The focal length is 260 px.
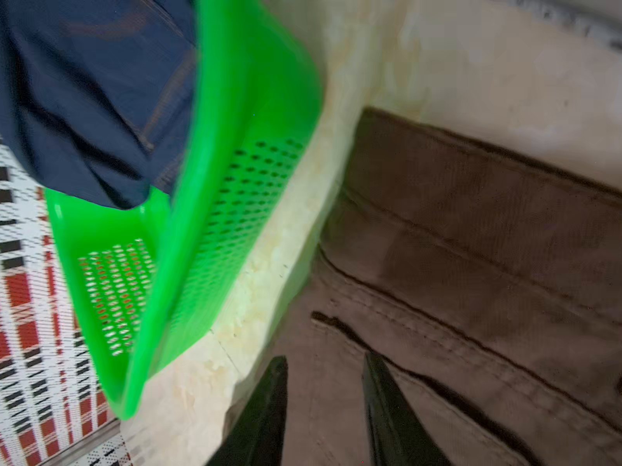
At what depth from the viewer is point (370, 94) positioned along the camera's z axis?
147mm

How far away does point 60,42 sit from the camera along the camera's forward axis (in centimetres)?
22.0

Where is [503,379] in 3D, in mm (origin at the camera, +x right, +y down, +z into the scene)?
(90, 63, 118)

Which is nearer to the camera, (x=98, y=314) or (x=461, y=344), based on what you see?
(x=461, y=344)

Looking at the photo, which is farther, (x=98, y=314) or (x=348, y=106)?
(x=98, y=314)

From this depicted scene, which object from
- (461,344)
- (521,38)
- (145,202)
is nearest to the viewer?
(521,38)

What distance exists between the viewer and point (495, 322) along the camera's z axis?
0.118 m

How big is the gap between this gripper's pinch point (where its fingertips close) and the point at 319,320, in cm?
9.1

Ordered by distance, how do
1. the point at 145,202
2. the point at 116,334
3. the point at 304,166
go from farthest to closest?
1. the point at 145,202
2. the point at 116,334
3. the point at 304,166

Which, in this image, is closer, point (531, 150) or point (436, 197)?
point (531, 150)

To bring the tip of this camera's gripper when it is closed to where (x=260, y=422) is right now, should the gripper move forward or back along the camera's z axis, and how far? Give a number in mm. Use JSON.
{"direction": "back", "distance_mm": 25}

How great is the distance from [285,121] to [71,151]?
25.8 cm

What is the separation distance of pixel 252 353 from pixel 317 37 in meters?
0.261

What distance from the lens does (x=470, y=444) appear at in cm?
13.2

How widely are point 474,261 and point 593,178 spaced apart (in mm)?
51

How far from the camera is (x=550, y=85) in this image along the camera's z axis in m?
0.098

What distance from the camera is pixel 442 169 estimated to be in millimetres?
124

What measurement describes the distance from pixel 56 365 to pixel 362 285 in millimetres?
721

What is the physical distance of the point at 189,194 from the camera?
0.335 ft

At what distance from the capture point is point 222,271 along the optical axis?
0.684 feet

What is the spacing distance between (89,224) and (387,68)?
39.7 centimetres

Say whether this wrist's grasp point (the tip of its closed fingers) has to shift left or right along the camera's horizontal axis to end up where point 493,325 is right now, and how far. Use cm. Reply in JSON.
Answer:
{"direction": "right", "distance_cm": 8.0}

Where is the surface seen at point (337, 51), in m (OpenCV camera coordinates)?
(0.016, -0.103, 0.157)

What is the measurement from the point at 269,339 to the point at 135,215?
269mm

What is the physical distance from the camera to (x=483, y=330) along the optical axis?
121 millimetres

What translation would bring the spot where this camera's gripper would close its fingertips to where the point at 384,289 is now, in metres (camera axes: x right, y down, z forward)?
(0.038, -0.019, 0.055)

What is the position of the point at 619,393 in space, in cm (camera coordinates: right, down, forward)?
(11.5, 5.6, 9.3)
